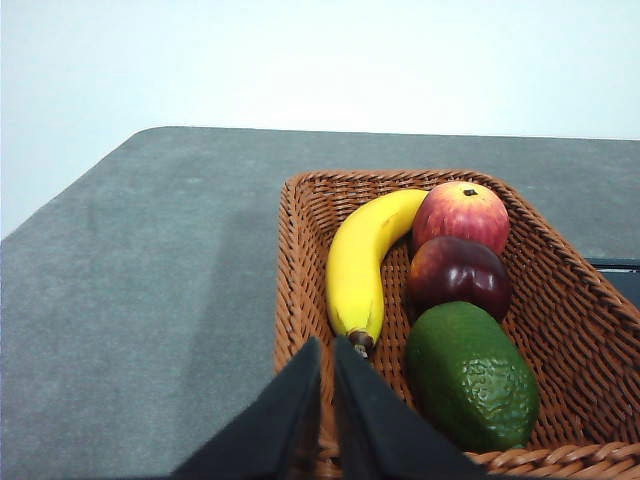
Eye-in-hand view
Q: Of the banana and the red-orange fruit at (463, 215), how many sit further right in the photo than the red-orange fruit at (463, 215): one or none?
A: none
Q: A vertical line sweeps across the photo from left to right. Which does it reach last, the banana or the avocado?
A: the avocado
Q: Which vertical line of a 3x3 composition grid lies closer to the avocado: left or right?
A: right
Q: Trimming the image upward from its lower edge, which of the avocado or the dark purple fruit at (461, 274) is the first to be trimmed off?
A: the avocado
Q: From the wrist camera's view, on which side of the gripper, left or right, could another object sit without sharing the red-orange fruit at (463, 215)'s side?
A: left
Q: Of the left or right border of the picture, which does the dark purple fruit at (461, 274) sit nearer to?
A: right
